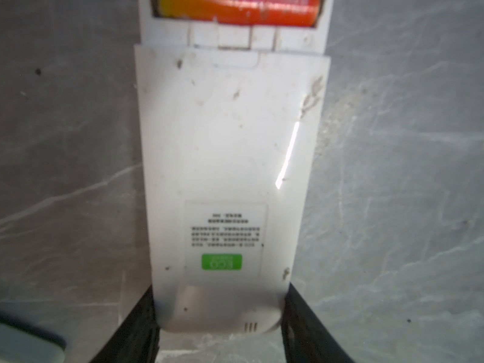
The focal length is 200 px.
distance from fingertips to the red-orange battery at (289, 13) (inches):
4
